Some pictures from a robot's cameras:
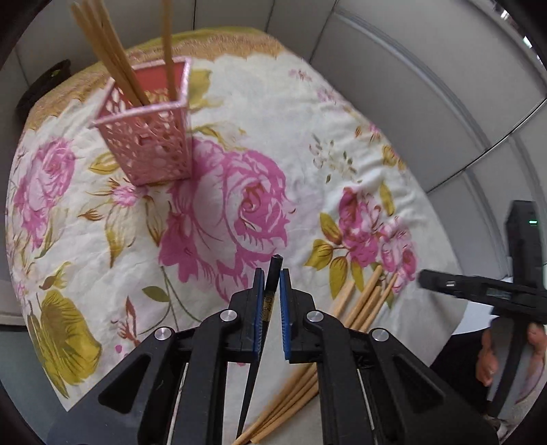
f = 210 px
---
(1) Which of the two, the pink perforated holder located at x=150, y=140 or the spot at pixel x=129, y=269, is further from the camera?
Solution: spot at pixel x=129, y=269
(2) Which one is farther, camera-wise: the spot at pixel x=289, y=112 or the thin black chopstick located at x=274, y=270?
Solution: spot at pixel x=289, y=112
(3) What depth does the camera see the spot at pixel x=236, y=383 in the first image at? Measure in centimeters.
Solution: 14.5
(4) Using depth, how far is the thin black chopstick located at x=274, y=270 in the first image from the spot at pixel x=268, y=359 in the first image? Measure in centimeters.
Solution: 10.2
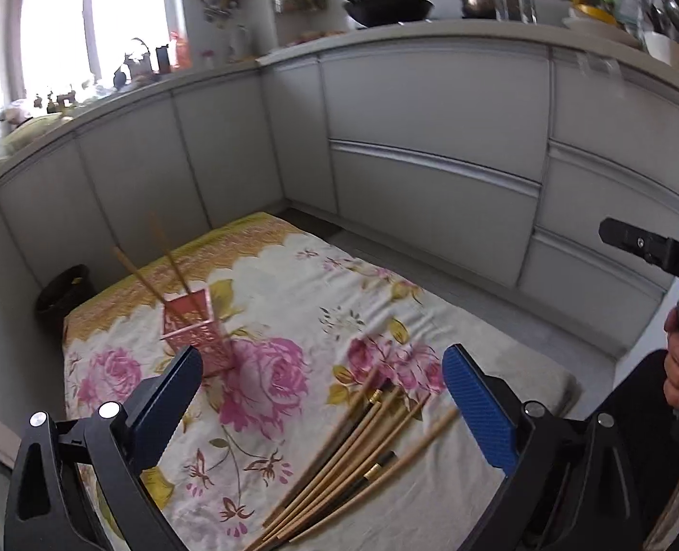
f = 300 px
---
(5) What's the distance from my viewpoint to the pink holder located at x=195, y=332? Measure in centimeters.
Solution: 32.8
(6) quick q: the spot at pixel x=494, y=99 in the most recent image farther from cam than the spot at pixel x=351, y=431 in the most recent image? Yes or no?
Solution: Yes
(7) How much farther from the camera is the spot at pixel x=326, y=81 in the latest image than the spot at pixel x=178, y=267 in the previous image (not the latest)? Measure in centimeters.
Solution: 66.1
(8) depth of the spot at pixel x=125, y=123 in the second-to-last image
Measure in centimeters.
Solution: 10.7
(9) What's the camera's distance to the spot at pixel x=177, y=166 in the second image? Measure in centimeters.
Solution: 97.2
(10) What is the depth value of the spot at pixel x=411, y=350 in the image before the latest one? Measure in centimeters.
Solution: 18.5
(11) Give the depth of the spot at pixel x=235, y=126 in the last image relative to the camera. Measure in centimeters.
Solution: 107.4
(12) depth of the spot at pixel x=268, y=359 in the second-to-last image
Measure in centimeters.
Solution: 16.0
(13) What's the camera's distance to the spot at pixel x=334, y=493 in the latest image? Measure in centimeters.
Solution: 24.1
